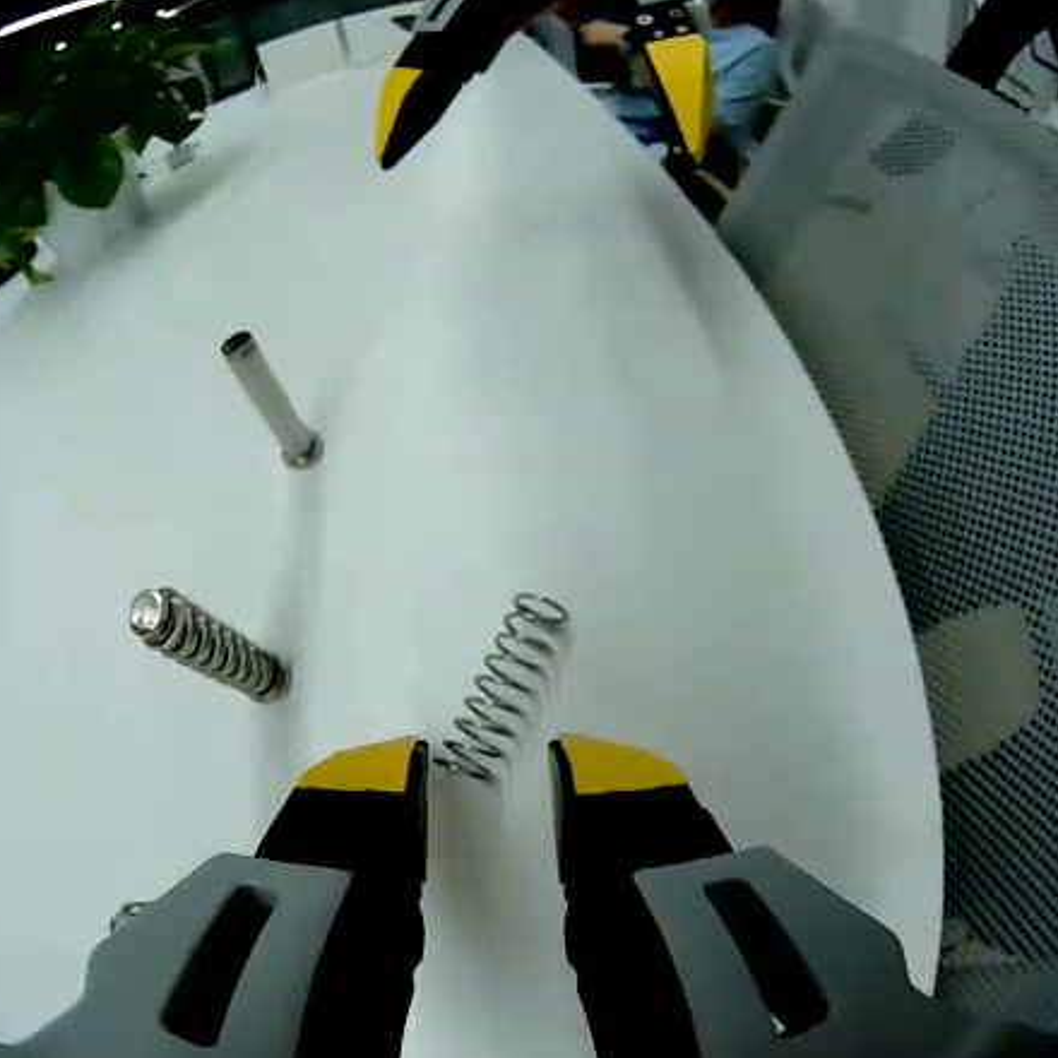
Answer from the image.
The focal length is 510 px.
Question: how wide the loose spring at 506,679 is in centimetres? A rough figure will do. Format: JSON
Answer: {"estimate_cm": 2}

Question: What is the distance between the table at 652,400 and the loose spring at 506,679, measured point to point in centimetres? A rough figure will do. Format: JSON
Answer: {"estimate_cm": 11}

